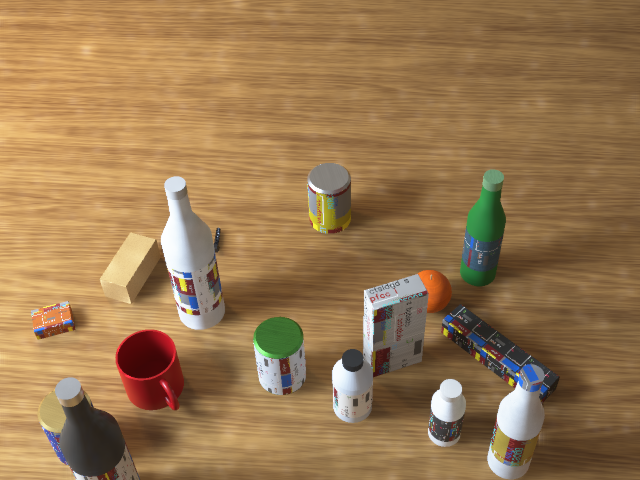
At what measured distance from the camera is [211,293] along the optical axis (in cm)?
142.6

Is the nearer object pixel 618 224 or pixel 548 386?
pixel 548 386

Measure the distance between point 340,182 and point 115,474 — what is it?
61.4 cm

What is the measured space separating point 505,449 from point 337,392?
248 mm

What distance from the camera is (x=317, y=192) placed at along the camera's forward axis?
1.529 metres

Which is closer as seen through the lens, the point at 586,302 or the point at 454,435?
the point at 454,435

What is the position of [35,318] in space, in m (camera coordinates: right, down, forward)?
(-0.460, 0.127, 1.476)

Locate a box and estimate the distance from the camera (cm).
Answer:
(493,349), 139.8 cm

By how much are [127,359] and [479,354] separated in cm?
54.2

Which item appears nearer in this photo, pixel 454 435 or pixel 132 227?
pixel 454 435

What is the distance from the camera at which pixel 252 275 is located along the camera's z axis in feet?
5.090

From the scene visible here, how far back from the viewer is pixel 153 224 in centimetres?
163.3

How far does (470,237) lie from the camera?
4.750ft

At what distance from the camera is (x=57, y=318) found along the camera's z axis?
4.839 feet

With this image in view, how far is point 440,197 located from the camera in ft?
5.434

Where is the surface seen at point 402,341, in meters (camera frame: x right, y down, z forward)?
(0.123, 0.152, 1.365)

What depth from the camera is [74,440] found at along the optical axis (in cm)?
111.5

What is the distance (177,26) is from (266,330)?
3.050 feet
